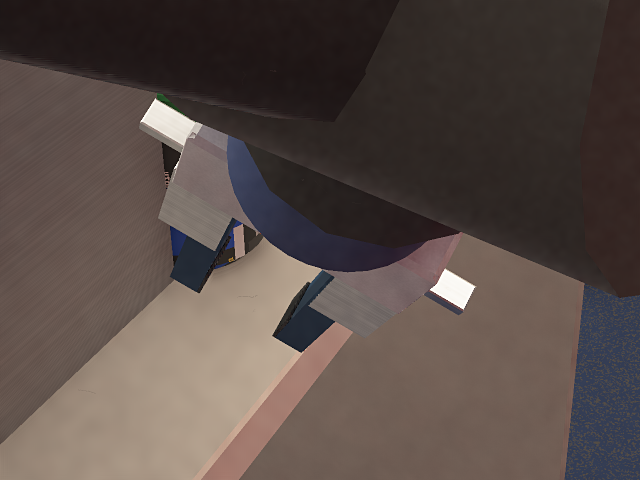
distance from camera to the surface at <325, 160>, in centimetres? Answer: 24.0
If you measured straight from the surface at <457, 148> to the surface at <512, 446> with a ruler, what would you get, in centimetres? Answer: 107.0
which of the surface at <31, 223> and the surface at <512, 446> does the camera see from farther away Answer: surface at <512, 446>
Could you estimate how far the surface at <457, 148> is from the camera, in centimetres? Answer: 20.6
